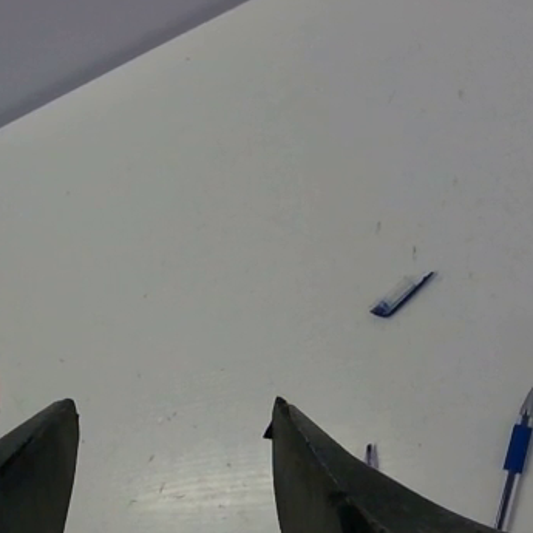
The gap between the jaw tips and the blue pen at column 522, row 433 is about 30 cm.
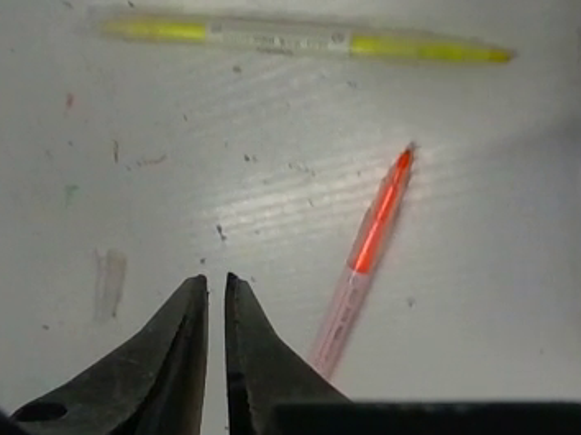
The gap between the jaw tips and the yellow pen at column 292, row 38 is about 10 cm.
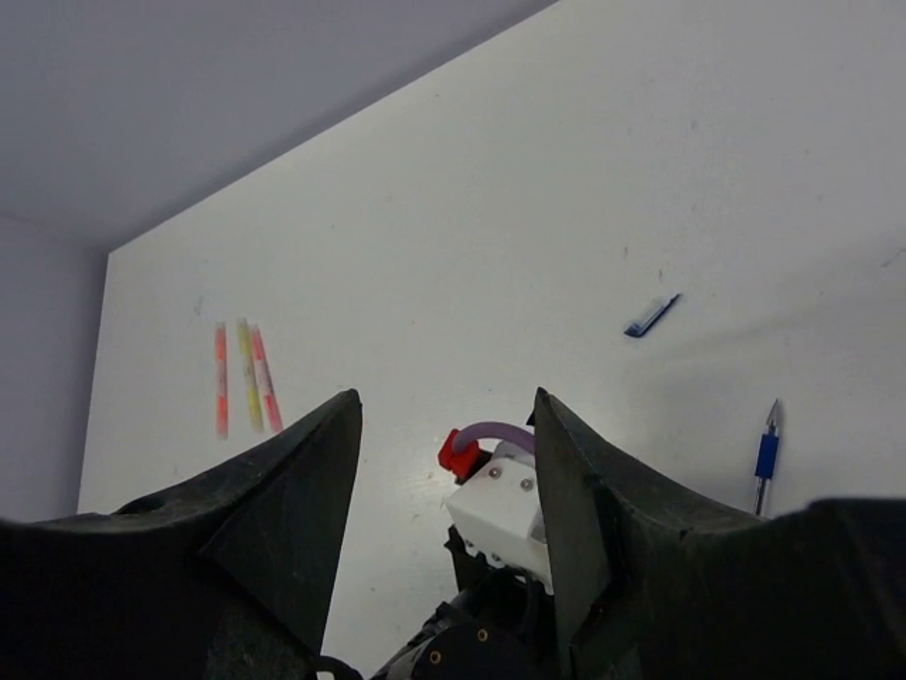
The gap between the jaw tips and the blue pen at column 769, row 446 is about 31 cm.
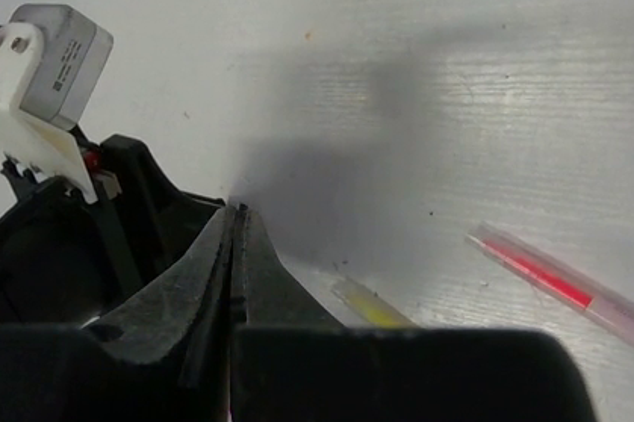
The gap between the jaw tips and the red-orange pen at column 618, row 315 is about 16 cm.
